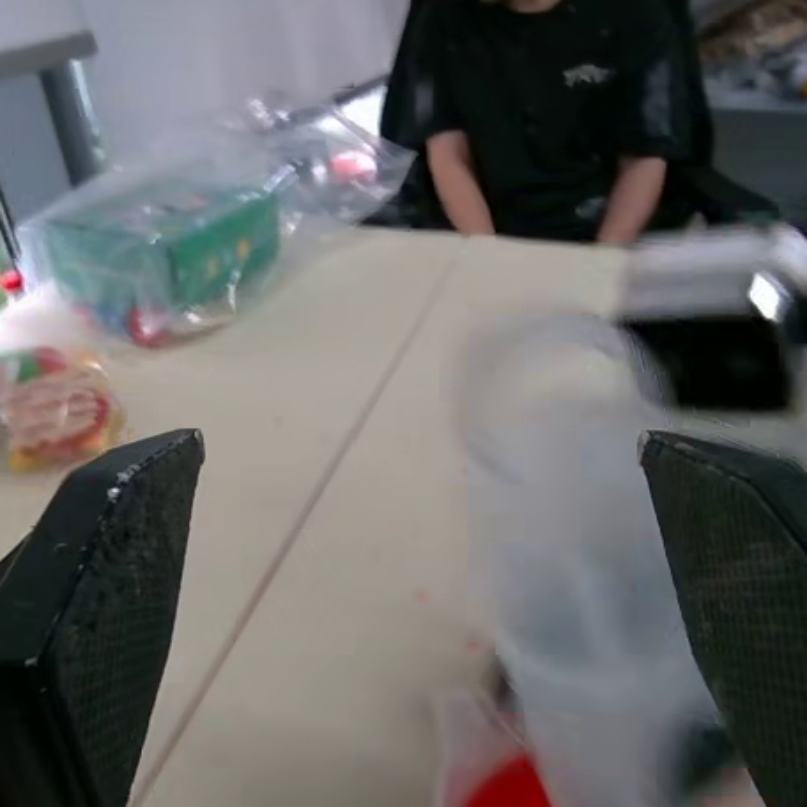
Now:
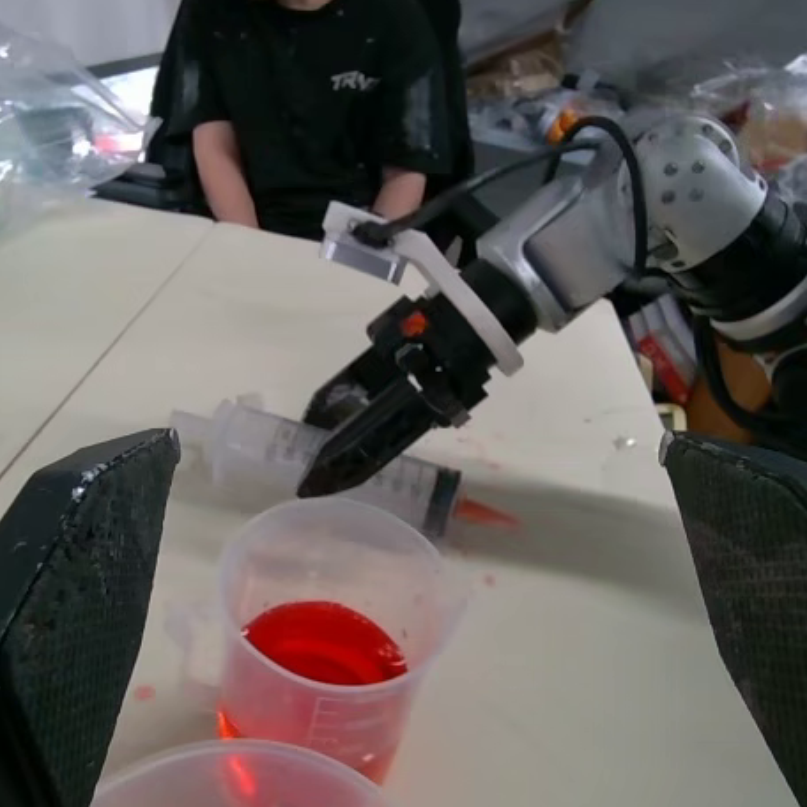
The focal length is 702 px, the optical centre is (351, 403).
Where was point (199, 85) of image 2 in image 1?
[433, 99]
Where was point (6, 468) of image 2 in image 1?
[336, 468]
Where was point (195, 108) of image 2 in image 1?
[430, 122]
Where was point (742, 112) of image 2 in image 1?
out of view
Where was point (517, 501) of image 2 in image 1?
hidden
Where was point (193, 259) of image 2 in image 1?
[453, 275]
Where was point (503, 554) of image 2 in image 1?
hidden
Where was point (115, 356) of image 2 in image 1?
[403, 370]
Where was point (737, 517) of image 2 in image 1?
on the gripper
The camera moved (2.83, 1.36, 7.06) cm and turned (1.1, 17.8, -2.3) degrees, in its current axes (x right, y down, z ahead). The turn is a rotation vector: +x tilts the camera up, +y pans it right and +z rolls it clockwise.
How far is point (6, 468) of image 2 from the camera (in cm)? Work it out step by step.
Match in image 1: (336, 468)
Lens distortion: small
Corrected for the turn = (336, 468) rotated by (-1.1, -17.8, 2.3) degrees = (106, 481)
Disparity in x = 106 − 6 = 100 px
Pixels from centre = 106 − 351 = -245 px
Depth = (focal length × move right − pixels from centre × move ahead) / disparity = (702 × 2.83 − (-245) × 7.06) / 100 = (1986.66 − (-1729.7)) / 100 = 3716.36 / 100 = 37.2 cm
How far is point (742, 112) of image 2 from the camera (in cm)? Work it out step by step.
Match in image 1: out of view, so can't triangulate
Depth by eye ≈ 130.1 cm
